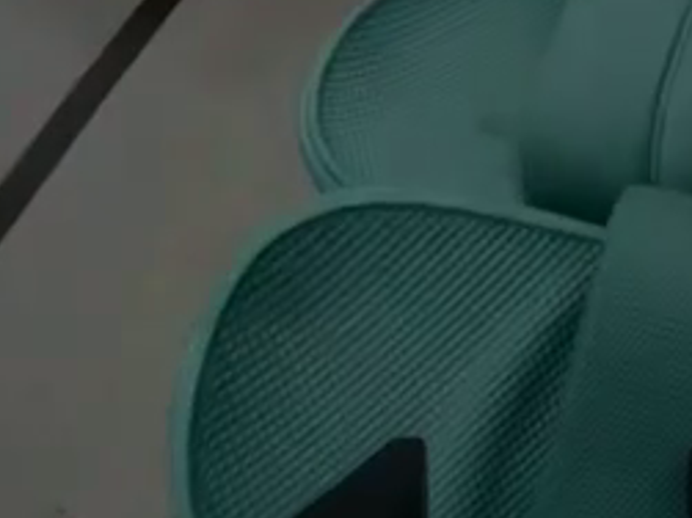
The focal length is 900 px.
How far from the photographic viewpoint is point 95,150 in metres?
1.082

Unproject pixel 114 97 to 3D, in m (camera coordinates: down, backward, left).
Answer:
(-0.186, -1.115, 0.265)

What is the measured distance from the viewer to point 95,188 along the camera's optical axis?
105.6 centimetres

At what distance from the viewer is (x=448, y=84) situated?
0.659ft

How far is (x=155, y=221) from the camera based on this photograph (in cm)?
101.7

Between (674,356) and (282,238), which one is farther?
(282,238)

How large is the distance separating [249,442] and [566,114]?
0.082 meters

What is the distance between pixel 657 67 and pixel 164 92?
39.15 inches

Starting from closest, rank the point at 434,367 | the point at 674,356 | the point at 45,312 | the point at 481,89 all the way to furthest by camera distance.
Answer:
the point at 674,356
the point at 434,367
the point at 481,89
the point at 45,312

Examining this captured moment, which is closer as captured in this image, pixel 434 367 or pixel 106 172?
pixel 434 367

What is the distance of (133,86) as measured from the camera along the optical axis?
111.8 centimetres

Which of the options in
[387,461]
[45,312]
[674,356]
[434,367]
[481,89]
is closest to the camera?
[387,461]

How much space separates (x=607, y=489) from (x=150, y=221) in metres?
0.928

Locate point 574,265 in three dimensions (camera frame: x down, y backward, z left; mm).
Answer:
(1, -153, -40)

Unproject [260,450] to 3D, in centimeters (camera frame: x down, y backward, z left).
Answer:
(3.3, -15.5, 1.4)

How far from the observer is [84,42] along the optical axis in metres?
1.170

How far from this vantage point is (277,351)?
0.160 meters

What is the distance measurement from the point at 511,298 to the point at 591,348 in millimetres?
22

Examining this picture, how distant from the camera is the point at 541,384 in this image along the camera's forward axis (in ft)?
0.478

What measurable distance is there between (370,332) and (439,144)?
0.173 ft

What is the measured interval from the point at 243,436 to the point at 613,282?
0.223 feet

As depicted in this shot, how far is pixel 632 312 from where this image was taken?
0.136 meters

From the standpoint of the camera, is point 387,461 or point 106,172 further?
point 106,172
